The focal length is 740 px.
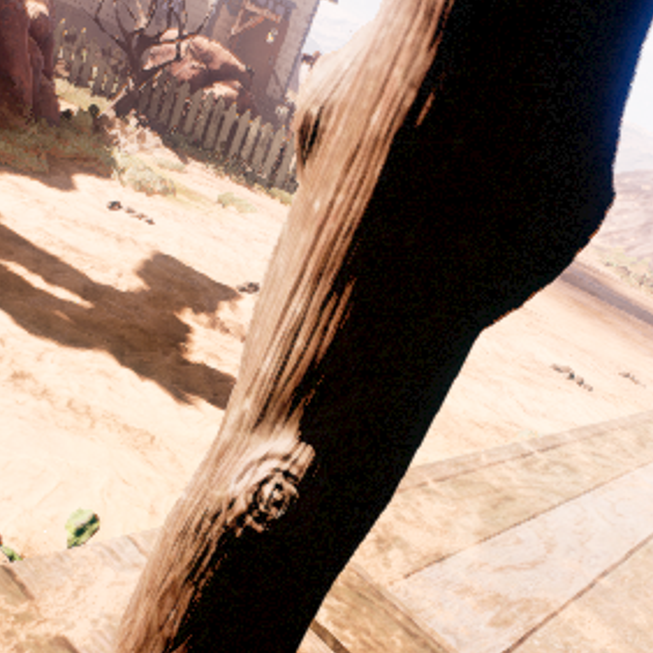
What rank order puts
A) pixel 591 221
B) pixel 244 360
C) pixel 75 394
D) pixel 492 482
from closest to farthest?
pixel 591 221 → pixel 244 360 → pixel 492 482 → pixel 75 394

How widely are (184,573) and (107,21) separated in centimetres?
2758

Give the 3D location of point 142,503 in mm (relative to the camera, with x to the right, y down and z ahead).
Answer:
(-839, 815, 3246)

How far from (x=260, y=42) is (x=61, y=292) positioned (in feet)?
68.9

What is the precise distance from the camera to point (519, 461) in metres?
2.82

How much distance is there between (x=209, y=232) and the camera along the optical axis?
883 cm

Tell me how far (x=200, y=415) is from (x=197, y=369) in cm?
66

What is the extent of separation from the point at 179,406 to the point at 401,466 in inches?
139

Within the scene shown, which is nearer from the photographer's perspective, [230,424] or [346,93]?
[346,93]

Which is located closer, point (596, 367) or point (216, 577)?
point (216, 577)

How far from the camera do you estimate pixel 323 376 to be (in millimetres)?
876

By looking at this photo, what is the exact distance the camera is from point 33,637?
1.07 metres

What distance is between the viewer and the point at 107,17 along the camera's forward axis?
25874 mm

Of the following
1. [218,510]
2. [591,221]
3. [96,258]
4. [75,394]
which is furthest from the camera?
[96,258]

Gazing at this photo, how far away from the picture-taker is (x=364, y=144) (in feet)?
2.72

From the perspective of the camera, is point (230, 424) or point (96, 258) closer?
point (230, 424)

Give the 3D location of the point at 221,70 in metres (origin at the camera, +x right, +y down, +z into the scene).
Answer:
(-2.05, -4.70, 15.23)

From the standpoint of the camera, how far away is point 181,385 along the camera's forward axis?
464 cm

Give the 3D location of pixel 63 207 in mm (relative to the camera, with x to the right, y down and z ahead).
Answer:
(-2491, -1056, 7225)

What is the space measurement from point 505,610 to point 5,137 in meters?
8.33

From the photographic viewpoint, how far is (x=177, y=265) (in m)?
7.04

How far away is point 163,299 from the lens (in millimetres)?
5930

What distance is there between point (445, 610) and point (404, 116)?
123 centimetres
